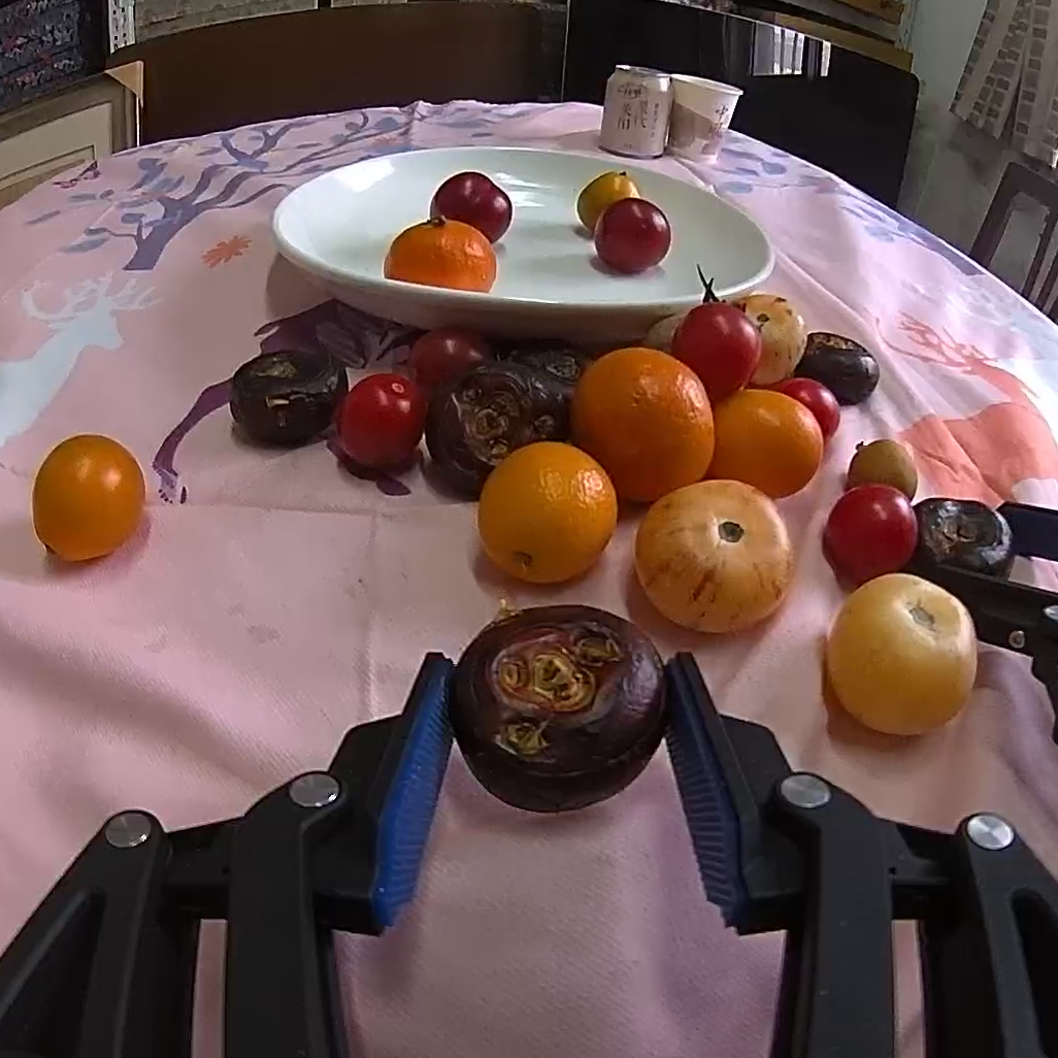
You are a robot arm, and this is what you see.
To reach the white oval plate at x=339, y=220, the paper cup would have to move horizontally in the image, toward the left.
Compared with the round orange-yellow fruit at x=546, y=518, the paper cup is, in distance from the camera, farther.
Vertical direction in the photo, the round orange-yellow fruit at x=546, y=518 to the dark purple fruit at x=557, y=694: down.
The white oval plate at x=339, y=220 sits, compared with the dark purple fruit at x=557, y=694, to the left in the photo.
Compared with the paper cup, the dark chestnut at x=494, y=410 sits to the left in the photo.
